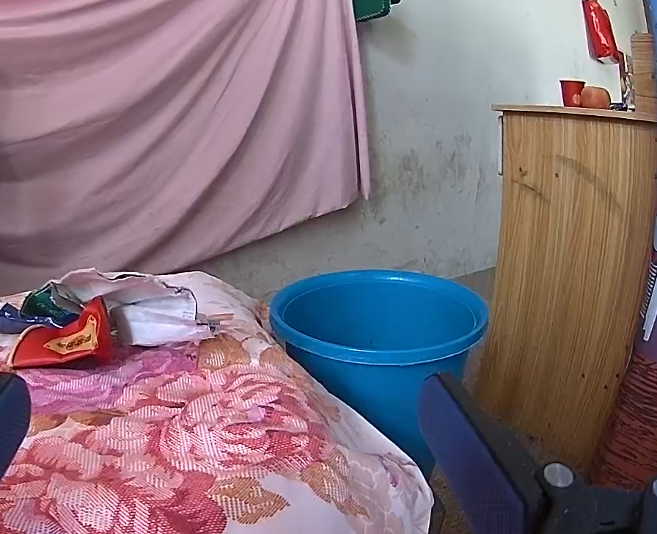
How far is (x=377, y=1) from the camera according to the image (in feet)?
4.233

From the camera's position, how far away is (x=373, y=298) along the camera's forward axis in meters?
0.666

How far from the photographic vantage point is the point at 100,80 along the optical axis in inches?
41.28

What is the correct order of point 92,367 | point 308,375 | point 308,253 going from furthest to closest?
point 308,253 → point 308,375 → point 92,367

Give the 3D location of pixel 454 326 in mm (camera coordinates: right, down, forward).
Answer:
(168, 77, 573)

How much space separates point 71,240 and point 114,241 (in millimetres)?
126

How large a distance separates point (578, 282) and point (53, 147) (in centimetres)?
130.8

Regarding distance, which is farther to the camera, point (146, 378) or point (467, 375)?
point (467, 375)

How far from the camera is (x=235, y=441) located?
21.9 cm

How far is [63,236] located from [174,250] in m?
0.330

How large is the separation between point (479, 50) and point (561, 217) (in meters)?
1.281

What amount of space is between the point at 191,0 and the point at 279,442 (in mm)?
1301

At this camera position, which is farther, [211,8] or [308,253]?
[308,253]

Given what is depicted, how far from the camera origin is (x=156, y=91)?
1.125 meters

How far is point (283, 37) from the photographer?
1260 millimetres

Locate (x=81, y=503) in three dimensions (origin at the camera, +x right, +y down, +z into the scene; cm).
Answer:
(-10.0, 10.6, 15.4)

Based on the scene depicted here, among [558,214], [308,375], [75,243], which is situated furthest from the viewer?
[75,243]

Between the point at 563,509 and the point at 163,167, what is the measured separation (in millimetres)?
1291

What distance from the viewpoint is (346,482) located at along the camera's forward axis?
21.3cm

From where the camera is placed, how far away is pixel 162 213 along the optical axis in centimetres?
121.0

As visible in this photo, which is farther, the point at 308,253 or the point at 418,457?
the point at 308,253

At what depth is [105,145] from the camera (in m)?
1.100

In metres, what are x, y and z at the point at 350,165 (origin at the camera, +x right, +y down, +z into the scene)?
(0.078, -0.331, 1.464)
